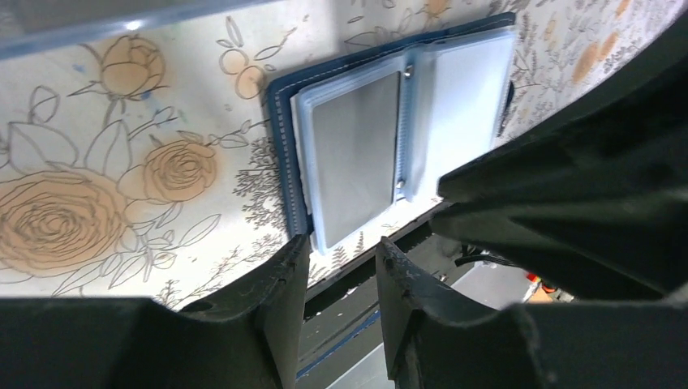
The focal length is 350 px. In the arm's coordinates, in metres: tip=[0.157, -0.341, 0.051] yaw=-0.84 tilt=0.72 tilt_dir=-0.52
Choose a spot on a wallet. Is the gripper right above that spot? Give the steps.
Wallet: pixel (385, 115)
Where the gripper would land: (293, 200)
Error right in the image ≈ 0.054 m
Error up in the image ≈ 0.031 m
Image right, in the arm's axes = (cos(yaw), sin(yaw)) = (cos(-0.84), sin(-0.84)) = (0.667, -0.745)
Image up, in the arm's axes = (-sin(yaw), cos(yaw)) = (0.745, 0.667)
Move = error right × image right + error up × image up = 0.054 × (0.667, -0.745) + 0.031 × (0.745, 0.667) = (0.059, -0.020) m
New position = tip + move = (0.157, -0.341) + (0.059, -0.020) = (0.216, -0.361) m
Distance to move = √(0.059² + (-0.020)²) = 0.062 m
Lined up (within 0.02 m)? 0.062 ≥ 0.02, so no
